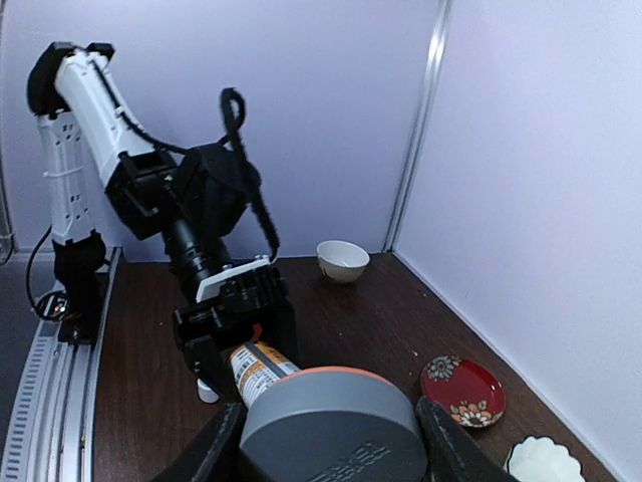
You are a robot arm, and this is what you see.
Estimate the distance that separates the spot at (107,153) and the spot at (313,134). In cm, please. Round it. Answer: Around 53cm, point to point.
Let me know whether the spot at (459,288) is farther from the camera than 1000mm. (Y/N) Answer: N
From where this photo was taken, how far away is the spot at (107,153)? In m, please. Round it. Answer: 0.30m.
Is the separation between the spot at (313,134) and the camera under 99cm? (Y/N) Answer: Y
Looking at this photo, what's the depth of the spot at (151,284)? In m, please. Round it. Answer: Estimated at 0.61m.
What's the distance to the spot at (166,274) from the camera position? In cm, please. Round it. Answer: The camera is 65cm from the spot at (166,274).
